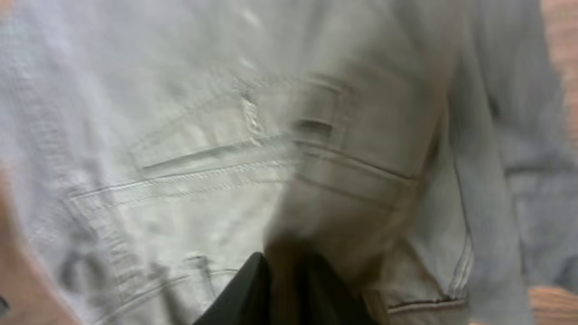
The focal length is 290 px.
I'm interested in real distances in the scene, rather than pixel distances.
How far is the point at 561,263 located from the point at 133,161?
22.7 centimetres

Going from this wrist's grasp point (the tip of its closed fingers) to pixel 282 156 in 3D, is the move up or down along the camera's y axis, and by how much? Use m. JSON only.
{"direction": "up", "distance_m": 0.037}

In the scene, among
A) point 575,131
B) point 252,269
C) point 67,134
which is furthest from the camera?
point 67,134

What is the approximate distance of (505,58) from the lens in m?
0.118

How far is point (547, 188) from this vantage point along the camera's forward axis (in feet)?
0.405

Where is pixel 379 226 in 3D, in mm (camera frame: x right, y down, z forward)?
(45, 31, 140)

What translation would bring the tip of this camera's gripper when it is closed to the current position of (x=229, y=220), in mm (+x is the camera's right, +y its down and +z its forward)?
(-31, -2, 70)

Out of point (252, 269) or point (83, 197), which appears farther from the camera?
point (83, 197)

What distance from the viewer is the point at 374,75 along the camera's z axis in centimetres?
13.0

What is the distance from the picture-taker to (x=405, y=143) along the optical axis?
0.433ft

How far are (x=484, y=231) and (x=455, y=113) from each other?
5.5 centimetres

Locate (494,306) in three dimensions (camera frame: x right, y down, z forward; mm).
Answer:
(99, 69, 138)

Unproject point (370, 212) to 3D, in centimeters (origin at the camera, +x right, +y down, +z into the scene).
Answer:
(4.0, 2.4, 14.0)

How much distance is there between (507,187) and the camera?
127 mm

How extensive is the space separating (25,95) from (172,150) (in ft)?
0.475

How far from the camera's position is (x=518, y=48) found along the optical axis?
0.116 meters

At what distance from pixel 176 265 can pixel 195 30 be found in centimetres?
14.1

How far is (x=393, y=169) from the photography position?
13.4 centimetres

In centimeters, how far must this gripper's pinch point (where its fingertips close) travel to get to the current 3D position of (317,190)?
5.5

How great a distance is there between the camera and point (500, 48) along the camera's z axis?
0.118 metres

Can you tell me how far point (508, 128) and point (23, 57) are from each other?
303 mm

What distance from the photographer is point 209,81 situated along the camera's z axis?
0.155 meters

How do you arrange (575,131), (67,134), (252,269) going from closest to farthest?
(252,269) < (575,131) < (67,134)

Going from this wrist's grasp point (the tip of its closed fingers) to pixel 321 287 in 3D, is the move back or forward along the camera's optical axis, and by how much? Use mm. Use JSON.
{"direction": "back", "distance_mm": 25}

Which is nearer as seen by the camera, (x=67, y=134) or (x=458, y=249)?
(x=458, y=249)

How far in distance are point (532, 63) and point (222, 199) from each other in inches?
6.08

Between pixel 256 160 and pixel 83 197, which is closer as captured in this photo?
pixel 256 160
